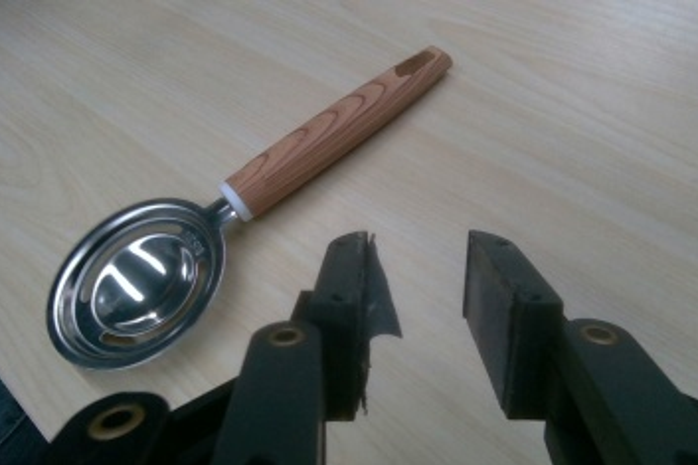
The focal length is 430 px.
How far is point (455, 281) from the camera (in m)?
0.168
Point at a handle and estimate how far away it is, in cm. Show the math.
Position in the image: (305, 153)
Edges: (326, 111), (351, 147)
Size in pixels = √((351 - 326)² + (147 - 111)²) = 44 px
Real size ≈ 1.9 cm
Depth = focal length · real size / size in pixels = 430 · 1.9 / 44 = 18.6 cm
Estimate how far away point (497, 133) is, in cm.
19.6
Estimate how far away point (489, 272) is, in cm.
8.6
